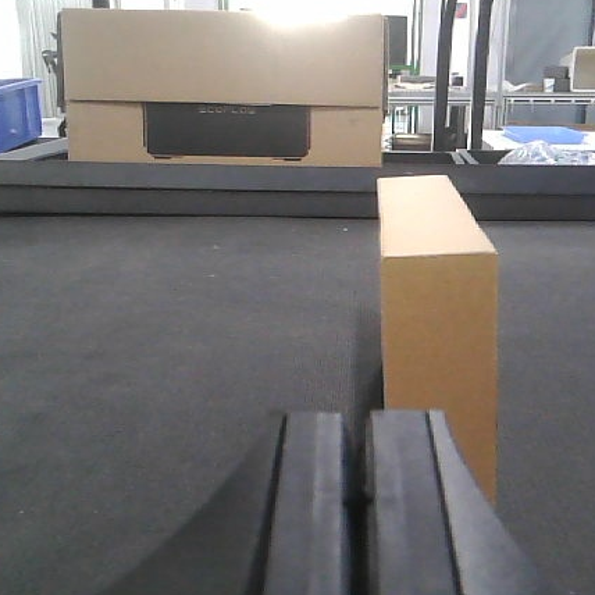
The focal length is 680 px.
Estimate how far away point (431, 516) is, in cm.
8.6
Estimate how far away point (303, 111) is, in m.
1.03
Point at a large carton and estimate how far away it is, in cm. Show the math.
Pixel: (437, 255)
Edge pixels: (383, 339), (496, 336)
Apparent size = √((496 - 383)² + (339 - 336)²) = 113 px
Real size ≈ 5.5 cm
Depth = focal length × real size / apparent size = 680 × 5.5 / 113 = 33.1 cm
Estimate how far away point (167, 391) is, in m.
0.51
